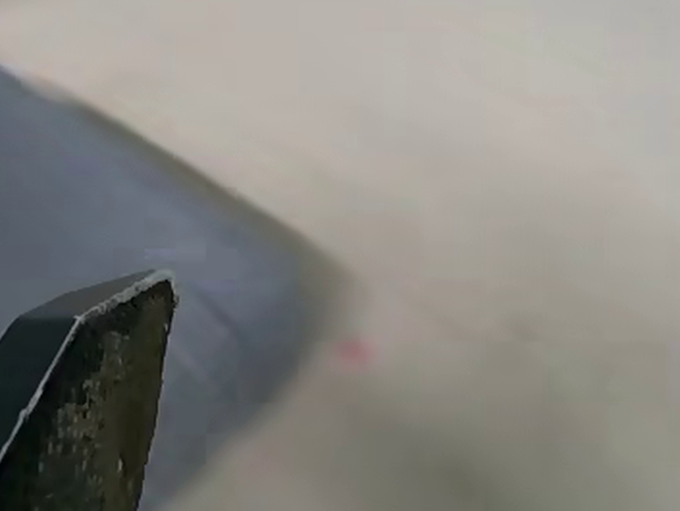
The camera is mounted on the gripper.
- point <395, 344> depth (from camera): 8.9 inches.
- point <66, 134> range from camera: 11.7 inches.
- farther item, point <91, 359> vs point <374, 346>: Point <374, 346>.
